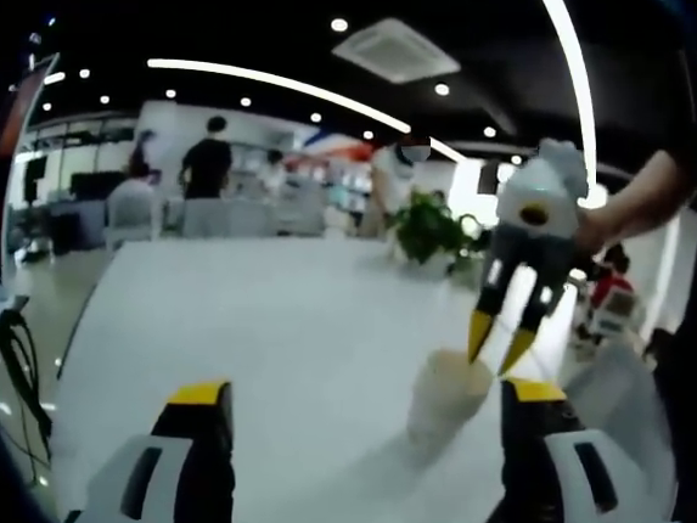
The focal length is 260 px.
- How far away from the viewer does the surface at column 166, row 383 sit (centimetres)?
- 24.7cm
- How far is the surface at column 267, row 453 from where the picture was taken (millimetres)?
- 200mm
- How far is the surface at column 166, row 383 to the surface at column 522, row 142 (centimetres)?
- 548.4cm
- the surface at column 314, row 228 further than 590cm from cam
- no
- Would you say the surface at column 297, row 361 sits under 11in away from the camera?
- no
